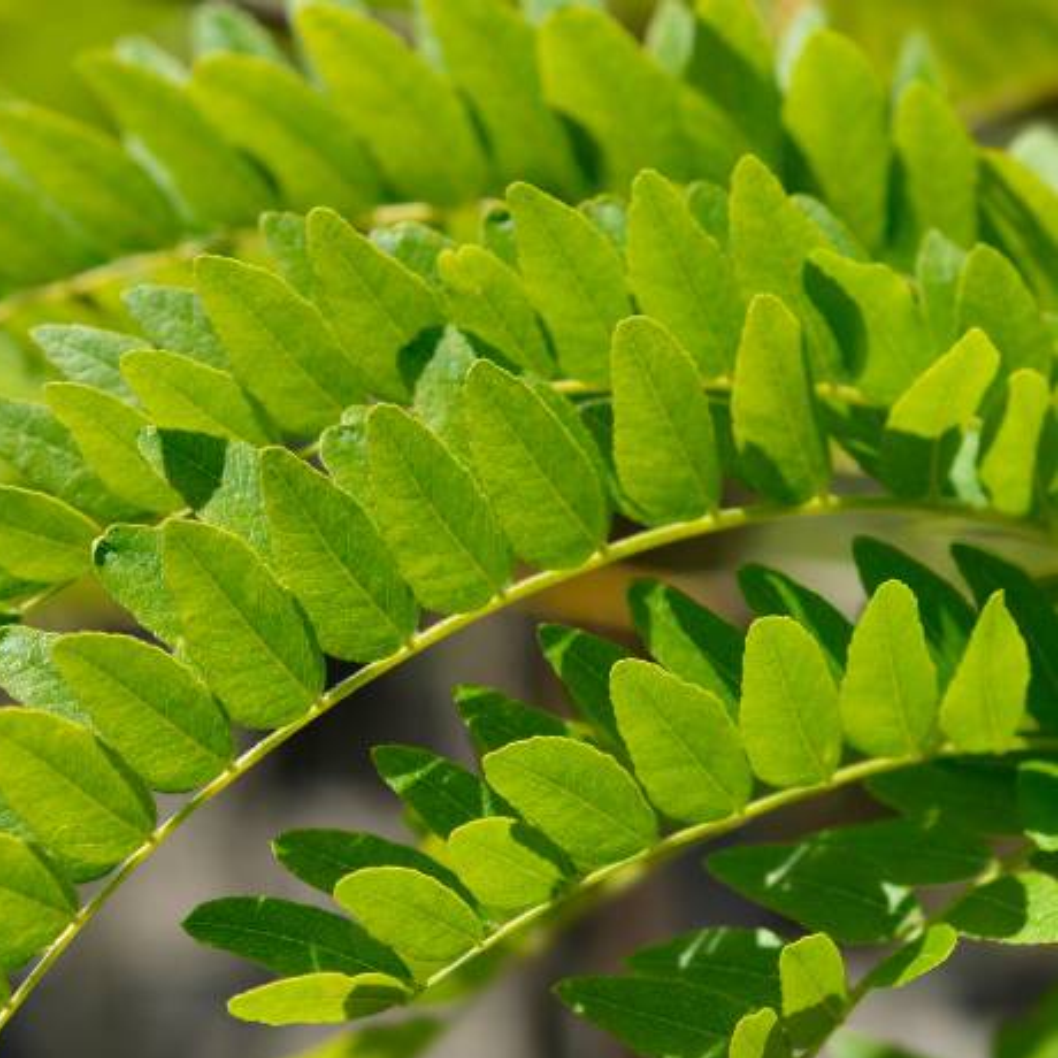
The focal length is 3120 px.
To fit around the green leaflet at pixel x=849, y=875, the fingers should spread 12 millimeters.
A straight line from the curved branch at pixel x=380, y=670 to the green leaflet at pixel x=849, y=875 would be 51 millimeters long.
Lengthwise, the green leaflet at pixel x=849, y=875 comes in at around 27 millimeters.
